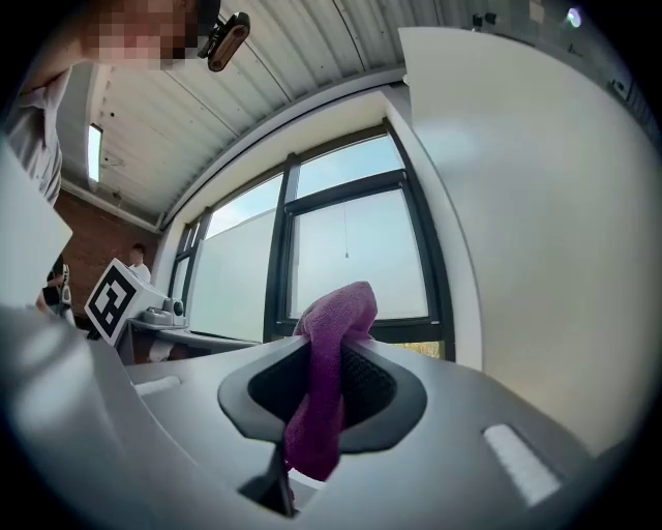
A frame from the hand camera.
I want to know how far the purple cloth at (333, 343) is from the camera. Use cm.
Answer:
Its depth is about 9.4 centimetres.
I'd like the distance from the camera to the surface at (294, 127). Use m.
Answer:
Roughly 1.044 metres from the viewpoint.
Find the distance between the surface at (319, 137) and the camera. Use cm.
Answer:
Depth: 114.0 centimetres.
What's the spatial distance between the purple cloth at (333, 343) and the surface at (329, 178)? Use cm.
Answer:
It comes to 122.7 centimetres.
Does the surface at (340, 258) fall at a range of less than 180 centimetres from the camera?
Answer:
Yes.
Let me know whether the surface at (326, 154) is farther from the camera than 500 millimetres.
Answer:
Yes.
